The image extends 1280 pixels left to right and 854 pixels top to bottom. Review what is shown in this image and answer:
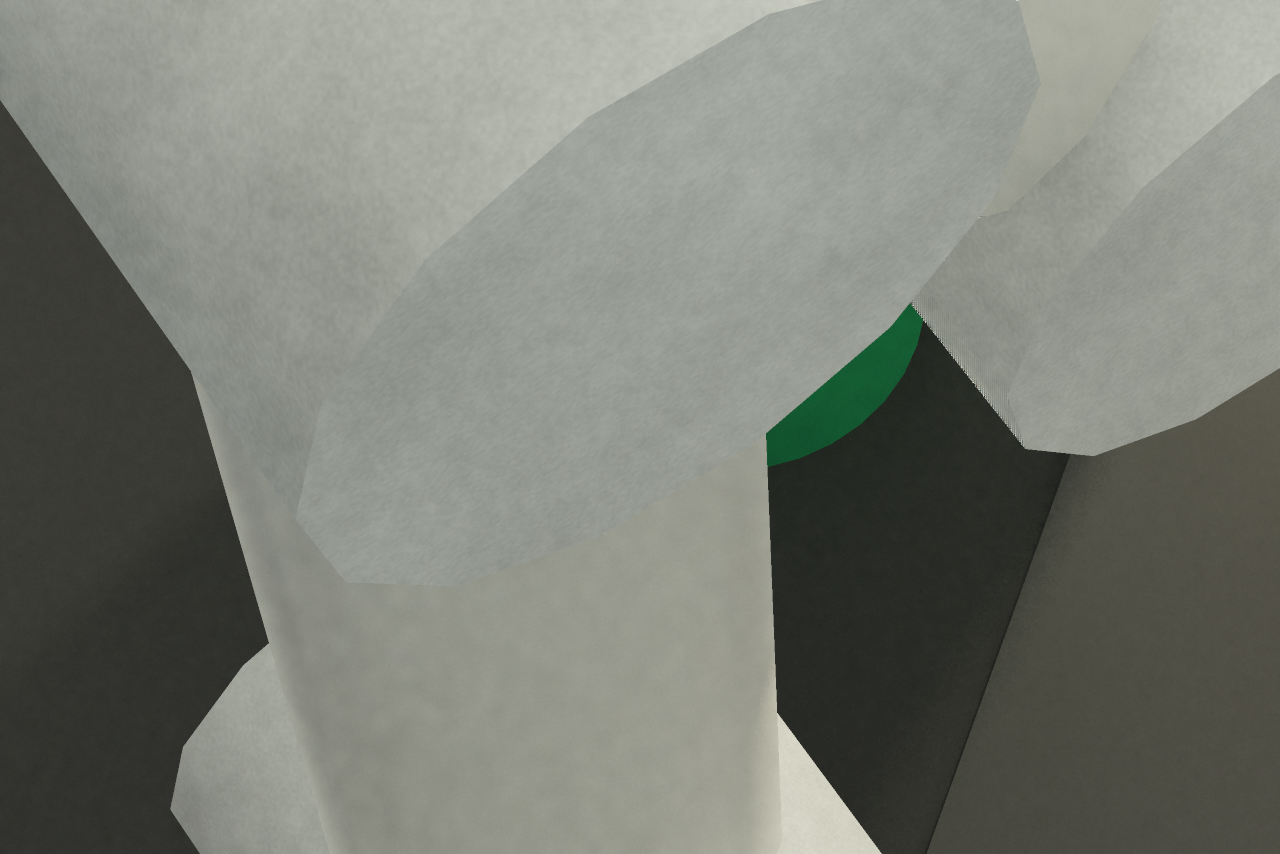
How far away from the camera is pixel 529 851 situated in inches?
24.78

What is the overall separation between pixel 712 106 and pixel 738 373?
5.8 cm

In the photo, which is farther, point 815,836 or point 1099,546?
point 1099,546

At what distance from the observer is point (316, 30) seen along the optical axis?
17.33 inches

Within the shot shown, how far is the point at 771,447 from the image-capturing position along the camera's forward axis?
88.0 centimetres

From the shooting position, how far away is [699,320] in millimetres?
477

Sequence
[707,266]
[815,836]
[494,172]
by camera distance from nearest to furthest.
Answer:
[494,172]
[707,266]
[815,836]

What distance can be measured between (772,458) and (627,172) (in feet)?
1.458

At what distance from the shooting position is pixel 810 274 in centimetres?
48.5

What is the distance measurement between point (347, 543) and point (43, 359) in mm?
436

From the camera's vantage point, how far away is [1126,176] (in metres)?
0.557

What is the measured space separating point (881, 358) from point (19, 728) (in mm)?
174

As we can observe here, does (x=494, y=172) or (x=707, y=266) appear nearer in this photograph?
(x=494, y=172)

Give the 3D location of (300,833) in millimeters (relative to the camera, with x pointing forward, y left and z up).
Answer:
(721, 52, -63)

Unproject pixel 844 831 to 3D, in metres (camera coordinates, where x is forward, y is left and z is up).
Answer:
(0.724, -0.032, -0.063)

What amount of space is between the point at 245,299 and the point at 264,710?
283 mm

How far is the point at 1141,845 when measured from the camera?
2.783 ft

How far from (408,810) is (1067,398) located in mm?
106

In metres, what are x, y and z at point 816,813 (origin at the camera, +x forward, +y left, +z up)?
(0.722, -0.027, -0.060)

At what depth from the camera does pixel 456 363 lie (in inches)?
17.80

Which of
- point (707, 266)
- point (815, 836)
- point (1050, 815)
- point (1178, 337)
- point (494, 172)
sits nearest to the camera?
point (494, 172)

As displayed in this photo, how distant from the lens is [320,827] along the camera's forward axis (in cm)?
71.8
